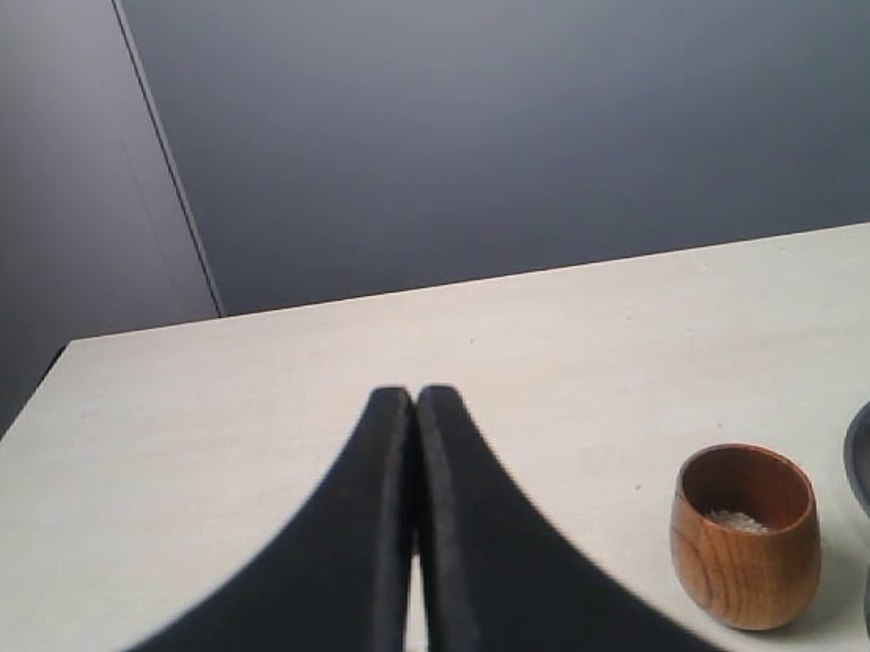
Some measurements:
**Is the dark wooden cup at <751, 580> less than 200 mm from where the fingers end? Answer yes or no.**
No.

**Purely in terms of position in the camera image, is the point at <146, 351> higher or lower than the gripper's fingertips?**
Higher.

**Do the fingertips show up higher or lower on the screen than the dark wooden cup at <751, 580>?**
Higher.

